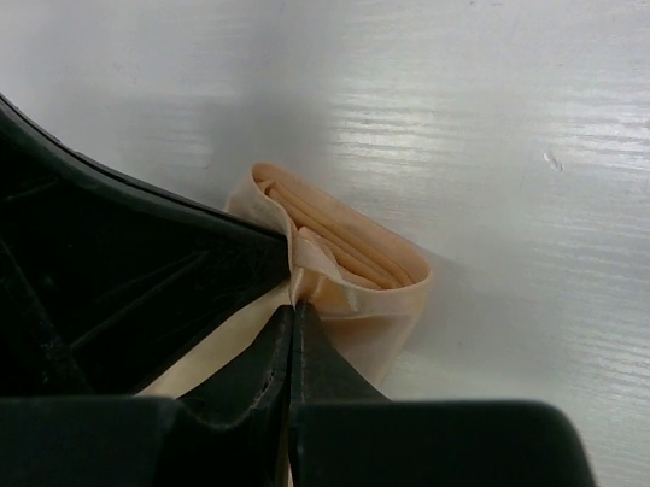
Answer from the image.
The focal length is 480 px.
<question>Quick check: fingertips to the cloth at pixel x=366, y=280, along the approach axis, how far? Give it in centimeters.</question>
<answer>1.7 cm.</answer>
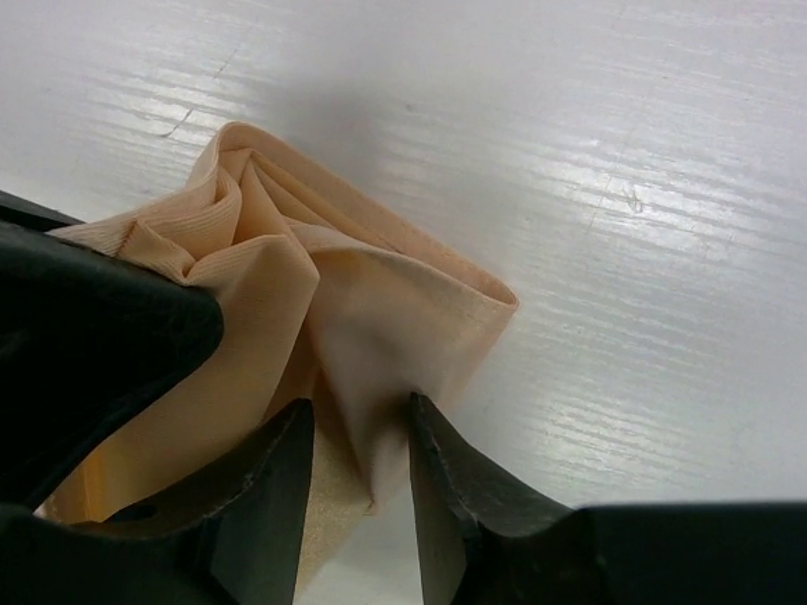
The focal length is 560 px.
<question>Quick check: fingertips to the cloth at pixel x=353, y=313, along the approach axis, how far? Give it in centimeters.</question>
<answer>1.3 cm.</answer>
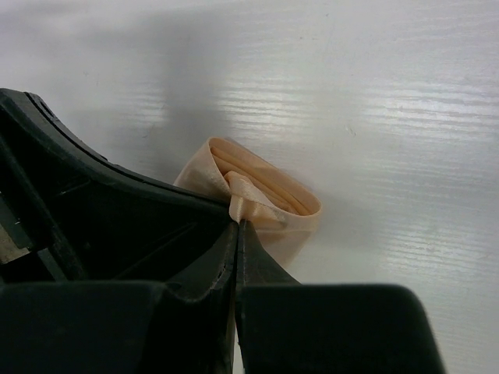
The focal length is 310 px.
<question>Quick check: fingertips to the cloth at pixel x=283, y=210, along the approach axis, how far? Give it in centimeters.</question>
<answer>1.1 cm.</answer>
